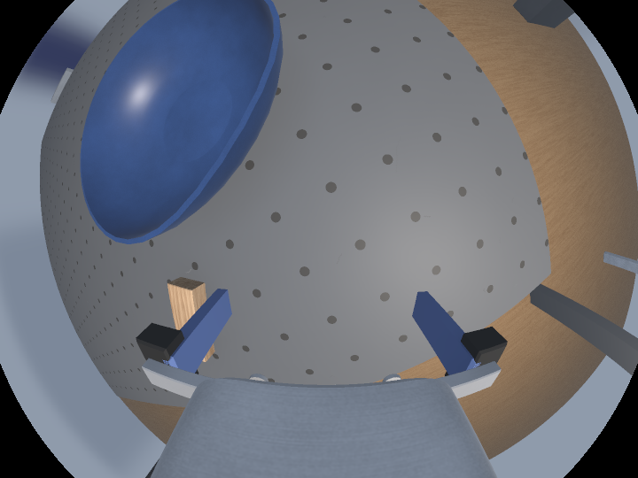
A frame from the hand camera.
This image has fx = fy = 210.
**Question:** Please report the distance between the lens and the bowl at (x=178, y=113). [m] Round it.
**Answer:** 0.14 meters

**Question:** Who is nearer to the camera, the surface at (x=443, y=150) or the surface at (x=416, y=362)?
**Answer:** the surface at (x=443, y=150)

**Question:** How far apart are the surface at (x=426, y=85) and the block at (x=187, y=302) in real space, point to point, in m? Round it.
**Answer:** 0.25 meters

**Question:** Camera-to-surface at (x=426, y=85) range, in m? Round it.
**Answer:** 0.12 meters

**Question:** So how far away from us is the surface at (x=276, y=316) in this picture, in m? Round it.
**Answer:** 0.16 meters

**Question:** How far into the scene is the block at (x=187, y=302), counting from the camera, in m? Round it.
**Answer:** 0.14 meters

